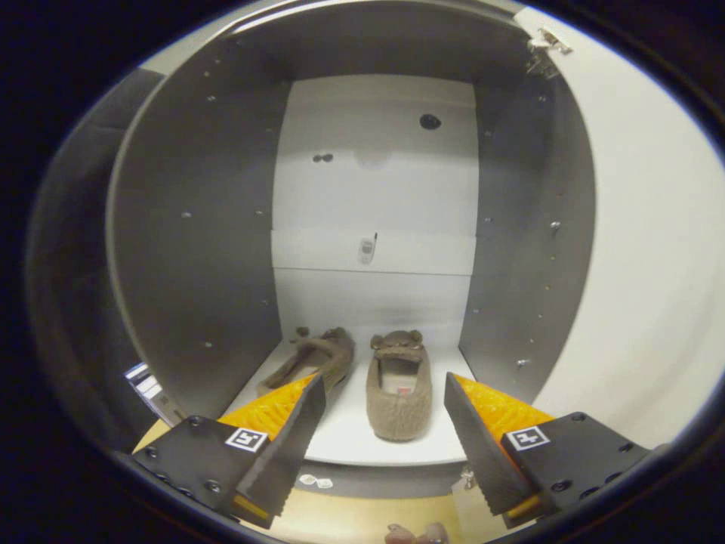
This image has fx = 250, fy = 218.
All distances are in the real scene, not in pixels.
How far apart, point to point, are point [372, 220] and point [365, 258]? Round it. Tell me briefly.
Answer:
Roughly 7 cm in a straight line.
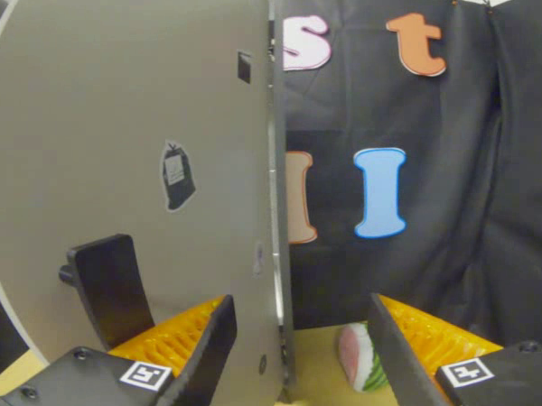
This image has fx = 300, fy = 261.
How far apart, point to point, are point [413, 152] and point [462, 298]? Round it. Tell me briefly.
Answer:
Roughly 66 cm in a straight line.
